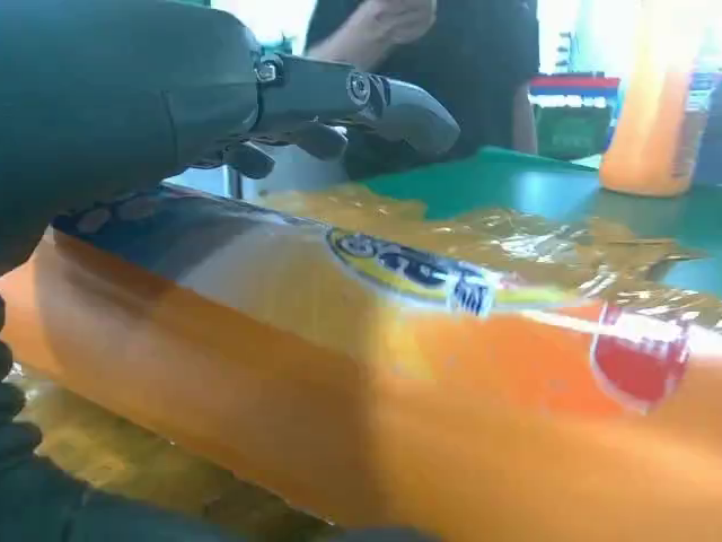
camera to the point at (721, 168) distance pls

~52.8 centimetres

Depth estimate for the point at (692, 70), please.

~39.8 centimetres

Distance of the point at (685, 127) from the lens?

~41.7 centimetres

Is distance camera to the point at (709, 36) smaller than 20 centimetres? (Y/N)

N

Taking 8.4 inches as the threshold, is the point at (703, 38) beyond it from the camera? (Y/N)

Y

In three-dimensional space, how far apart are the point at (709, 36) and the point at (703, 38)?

~0.5 centimetres

